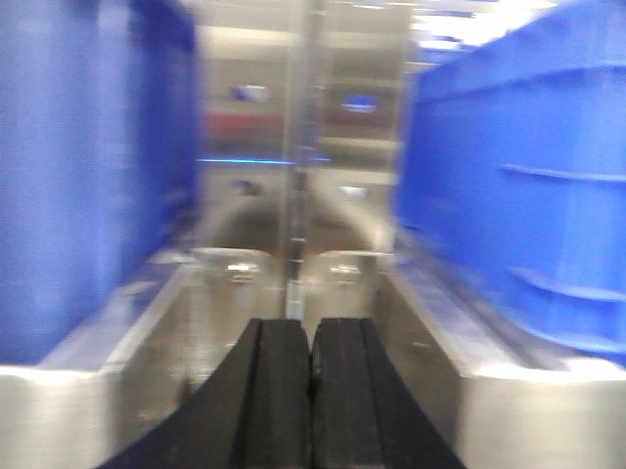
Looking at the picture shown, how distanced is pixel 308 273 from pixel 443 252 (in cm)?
13.7

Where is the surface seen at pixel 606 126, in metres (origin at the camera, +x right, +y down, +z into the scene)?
(0.145, -0.041, 0.231)

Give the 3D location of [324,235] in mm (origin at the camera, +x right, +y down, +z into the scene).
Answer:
(13, 13, 283)

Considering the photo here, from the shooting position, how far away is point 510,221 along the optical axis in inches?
11.45

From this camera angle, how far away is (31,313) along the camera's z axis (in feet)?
0.702

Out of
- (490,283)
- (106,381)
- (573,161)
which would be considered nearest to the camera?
(106,381)

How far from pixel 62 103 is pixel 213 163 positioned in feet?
0.279

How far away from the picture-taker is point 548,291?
0.854 ft

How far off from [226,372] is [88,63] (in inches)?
6.66

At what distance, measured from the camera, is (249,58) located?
24.5cm

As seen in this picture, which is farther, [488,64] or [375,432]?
[488,64]

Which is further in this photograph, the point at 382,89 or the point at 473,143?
the point at 473,143

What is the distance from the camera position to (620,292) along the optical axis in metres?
0.235

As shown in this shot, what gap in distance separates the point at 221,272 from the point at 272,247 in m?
0.035

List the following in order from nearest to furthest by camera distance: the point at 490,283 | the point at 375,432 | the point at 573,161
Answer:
the point at 375,432 → the point at 573,161 → the point at 490,283

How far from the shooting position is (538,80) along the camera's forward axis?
0.267 m

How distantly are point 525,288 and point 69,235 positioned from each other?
241 mm

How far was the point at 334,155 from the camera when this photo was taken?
10.35 inches

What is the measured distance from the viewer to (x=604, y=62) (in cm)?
22.7

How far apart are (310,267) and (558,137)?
0.150 m

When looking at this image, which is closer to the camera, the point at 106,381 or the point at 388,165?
the point at 106,381

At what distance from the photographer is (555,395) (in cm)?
22.3

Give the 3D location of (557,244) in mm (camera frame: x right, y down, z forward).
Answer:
(133, 16, 253)
